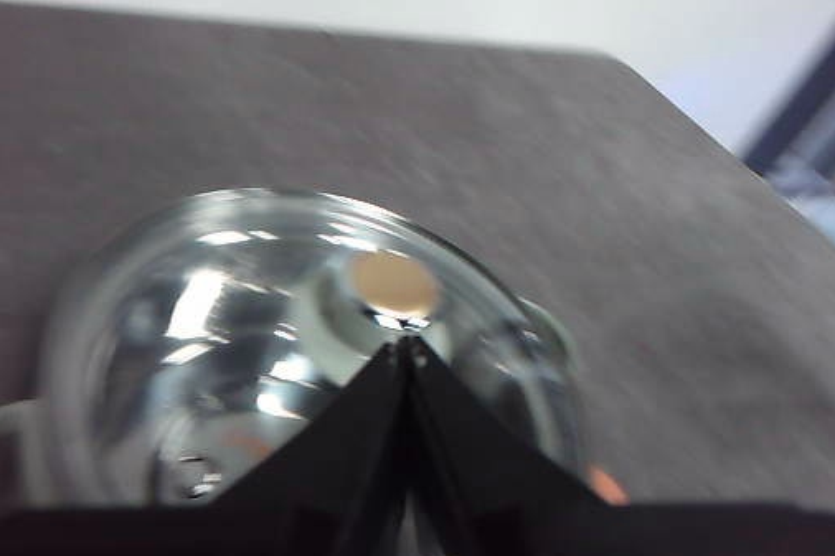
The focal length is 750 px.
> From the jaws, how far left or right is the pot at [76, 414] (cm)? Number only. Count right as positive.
-12.0
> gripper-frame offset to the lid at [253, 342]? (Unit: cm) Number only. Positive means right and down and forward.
-7.6, 12.0, 21.9
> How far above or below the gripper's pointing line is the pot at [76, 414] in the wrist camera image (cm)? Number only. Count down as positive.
9.4
